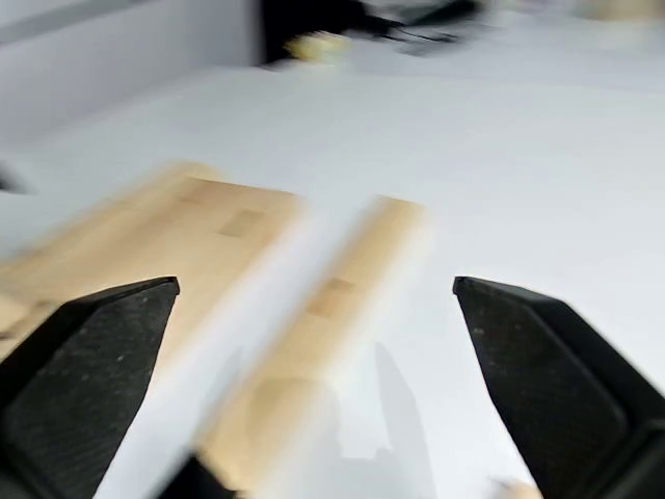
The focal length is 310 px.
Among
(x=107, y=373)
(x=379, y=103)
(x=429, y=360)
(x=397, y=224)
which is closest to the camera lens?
(x=107, y=373)

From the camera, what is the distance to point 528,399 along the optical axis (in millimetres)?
66

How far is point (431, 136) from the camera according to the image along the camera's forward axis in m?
0.339

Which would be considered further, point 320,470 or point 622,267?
point 622,267

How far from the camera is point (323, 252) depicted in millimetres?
246

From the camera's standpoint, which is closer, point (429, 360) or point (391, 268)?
point (429, 360)

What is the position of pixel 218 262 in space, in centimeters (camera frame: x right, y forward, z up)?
(-7.5, 22.6, 0.4)

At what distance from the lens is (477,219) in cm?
23.9

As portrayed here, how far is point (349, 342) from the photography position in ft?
0.618

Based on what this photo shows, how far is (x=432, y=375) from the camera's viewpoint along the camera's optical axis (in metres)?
0.165

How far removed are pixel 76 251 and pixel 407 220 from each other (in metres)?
0.284

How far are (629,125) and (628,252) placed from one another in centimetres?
17.7

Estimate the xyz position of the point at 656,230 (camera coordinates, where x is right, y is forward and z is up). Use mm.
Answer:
(214, 201, 24)

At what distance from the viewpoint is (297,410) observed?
15.7 cm

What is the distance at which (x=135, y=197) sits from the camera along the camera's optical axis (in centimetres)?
33.2

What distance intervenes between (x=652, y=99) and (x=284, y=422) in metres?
0.452

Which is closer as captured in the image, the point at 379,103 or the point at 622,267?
the point at 622,267

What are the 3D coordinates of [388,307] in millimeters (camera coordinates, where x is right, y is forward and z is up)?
(41, 200, -25)

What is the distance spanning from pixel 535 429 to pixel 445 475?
9.1cm

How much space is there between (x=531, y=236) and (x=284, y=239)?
0.182 metres

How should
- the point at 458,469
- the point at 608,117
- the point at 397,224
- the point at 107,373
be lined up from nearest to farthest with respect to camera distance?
the point at 107,373, the point at 458,469, the point at 397,224, the point at 608,117

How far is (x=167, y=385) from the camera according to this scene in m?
0.189

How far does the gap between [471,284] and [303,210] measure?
0.708ft
